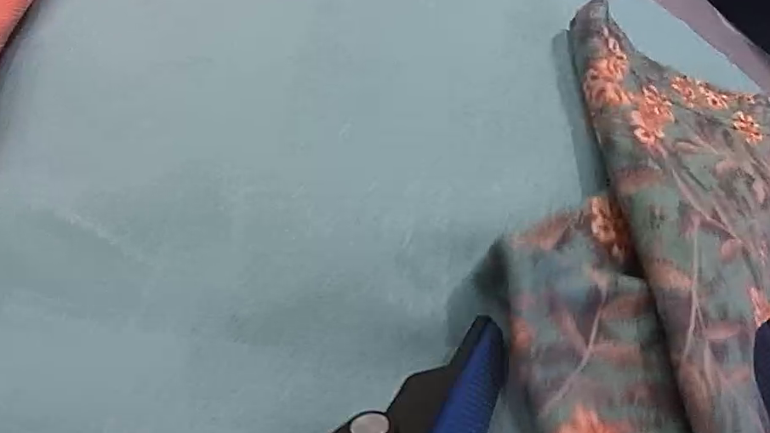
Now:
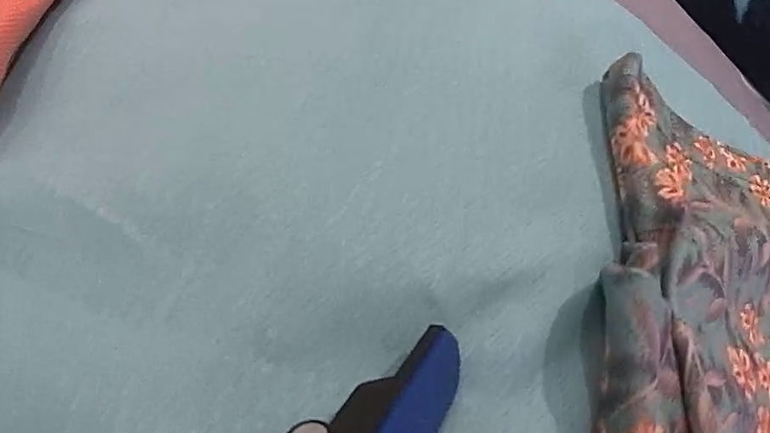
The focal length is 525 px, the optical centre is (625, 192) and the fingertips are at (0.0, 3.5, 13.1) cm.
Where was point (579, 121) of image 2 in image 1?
[549, 70]
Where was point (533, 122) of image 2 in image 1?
[500, 74]
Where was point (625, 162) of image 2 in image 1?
[598, 105]
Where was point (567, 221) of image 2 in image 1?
[542, 169]
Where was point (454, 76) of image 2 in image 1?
[416, 37]
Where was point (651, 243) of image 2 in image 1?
[630, 186]
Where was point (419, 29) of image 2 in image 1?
out of view
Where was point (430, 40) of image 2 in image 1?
[390, 4]
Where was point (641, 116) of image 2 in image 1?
[613, 60]
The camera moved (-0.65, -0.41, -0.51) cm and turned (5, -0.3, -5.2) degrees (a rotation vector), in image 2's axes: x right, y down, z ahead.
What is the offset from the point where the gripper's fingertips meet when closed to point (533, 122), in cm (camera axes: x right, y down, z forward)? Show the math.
In image 1: (500, 74)
Lens distortion: too large to triangulate
Depth ~ 17.7 cm
Right of the camera = (x - centre x) * depth / focal length = (533 - 625) * 17.7 / 525 = -3.1 cm
Down from the camera = (y - centre y) * depth / focal length = (122 - 192) * 17.7 / 525 = -2.4 cm
Offset = (right, down, depth) - fingertips = (-3.1, -2.4, 17.7) - (0.0, 3.5, 13.1) = (-3.1, -5.9, 4.6) cm
Between the fingers? no
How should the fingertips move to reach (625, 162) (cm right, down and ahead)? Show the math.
In image 1: (598, 105)
Lens distortion: small
Corrected for the turn = (598, 105) rotated by (-5, 0.3, 5.2) degrees = (607, 150)
Parallax in x = 607 - 625 = -18 px
Pixels from centre = 607 - 625 = -18 px
Depth = (focal length * move right - pixels from centre * move ahead) / parallax = (525 * (-0.65) - (-18) * (-0.51)) / (-18) = (-341.25 - 9.18) / (-18) = -350.43 / (-18) = 19.5 cm
Right of the camera = (x - centre x) * depth / focal length = (625 - 625) * 19.5 / 525 = 0.0 cm
Down from the camera = (y - centre y) * depth / focal length = (162 - 192) * 19.5 / 525 = -1.1 cm
Offset = (right, down, depth) - fingertips = (0.0, -1.1, 19.5) - (0.0, 3.5, 13.1) = (0.0, -4.6, 6.4) cm
Between the fingers? no
